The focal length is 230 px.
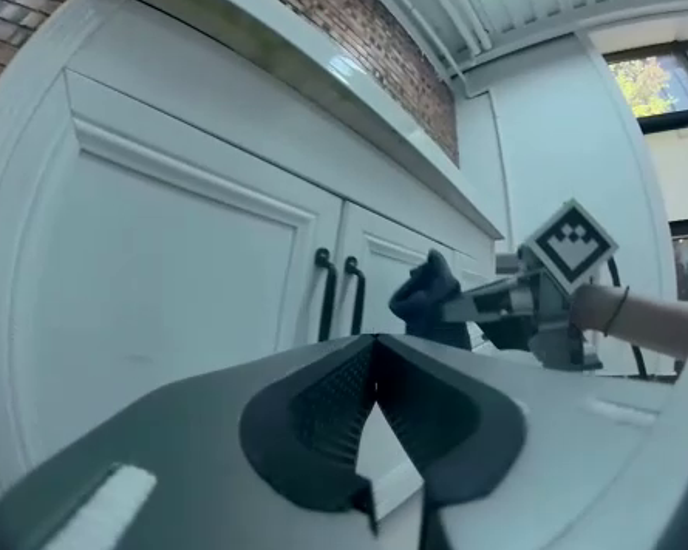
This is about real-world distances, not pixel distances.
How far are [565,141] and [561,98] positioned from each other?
41.2cm

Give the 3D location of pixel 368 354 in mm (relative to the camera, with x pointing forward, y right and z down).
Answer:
(109, 11, 37)

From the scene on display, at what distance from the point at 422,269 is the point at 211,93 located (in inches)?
10.66

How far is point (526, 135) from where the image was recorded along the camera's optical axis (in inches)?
46.08

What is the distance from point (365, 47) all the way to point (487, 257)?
4.009 ft

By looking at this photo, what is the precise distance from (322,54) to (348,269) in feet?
0.72

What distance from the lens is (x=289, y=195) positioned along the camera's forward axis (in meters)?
0.21

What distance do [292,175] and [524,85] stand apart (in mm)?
2248

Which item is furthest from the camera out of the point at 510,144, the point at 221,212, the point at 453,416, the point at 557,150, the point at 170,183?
the point at 510,144

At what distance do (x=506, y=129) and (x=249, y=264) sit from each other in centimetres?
202.4

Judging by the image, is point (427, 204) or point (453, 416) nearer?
point (453, 416)

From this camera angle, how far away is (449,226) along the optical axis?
0.42 meters

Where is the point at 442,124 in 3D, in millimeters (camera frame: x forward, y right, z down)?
(1429, 740, -1144)

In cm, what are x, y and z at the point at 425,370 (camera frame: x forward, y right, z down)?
(8.1, 2.8, 3.5)

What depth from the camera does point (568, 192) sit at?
988 mm

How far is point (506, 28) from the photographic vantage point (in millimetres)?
1026

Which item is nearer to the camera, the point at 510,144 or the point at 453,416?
the point at 453,416

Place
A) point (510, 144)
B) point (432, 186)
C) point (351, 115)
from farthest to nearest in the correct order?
point (510, 144)
point (432, 186)
point (351, 115)

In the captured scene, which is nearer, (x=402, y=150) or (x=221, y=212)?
(x=221, y=212)

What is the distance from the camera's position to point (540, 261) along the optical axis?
0.16 meters

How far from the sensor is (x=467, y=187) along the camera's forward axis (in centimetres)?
39.1

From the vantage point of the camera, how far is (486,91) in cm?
139.5

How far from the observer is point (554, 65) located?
916 millimetres
